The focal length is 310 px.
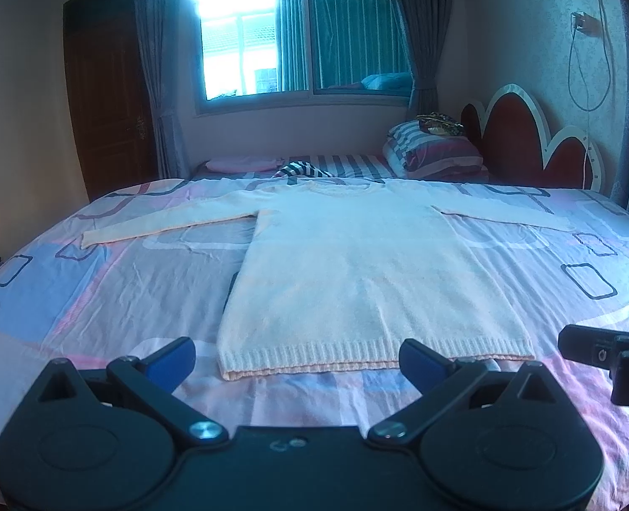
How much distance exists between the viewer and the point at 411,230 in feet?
1.859

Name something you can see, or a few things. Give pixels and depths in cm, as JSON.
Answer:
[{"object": "cream long-sleeved knit sweater", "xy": [360, 275], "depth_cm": 44.5}, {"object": "red headboard", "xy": [529, 149], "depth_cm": 131.6}, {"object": "striped garment", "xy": [302, 168], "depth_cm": 130.3}]

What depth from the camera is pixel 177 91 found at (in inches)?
76.79

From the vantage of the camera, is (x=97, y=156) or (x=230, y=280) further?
(x=97, y=156)

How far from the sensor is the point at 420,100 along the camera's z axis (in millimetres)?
1996

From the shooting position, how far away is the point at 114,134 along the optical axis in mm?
2036

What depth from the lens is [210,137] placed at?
2149mm

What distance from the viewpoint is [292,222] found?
1.962ft

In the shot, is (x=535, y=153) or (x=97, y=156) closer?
(x=535, y=153)

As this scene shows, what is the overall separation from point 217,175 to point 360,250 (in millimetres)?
1633

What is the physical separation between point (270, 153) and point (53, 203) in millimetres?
1904

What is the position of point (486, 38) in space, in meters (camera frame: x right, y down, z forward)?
(1.214, -1.518, 1.533)

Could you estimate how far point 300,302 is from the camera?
39.5 cm

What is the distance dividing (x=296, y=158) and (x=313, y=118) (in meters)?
0.337

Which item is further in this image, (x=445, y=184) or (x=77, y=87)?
(x=77, y=87)

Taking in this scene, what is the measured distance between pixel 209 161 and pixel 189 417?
7.212 feet

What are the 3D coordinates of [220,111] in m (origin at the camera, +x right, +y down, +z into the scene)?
(-0.691, -1.083, 2.085)

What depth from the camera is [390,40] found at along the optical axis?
76.91 inches
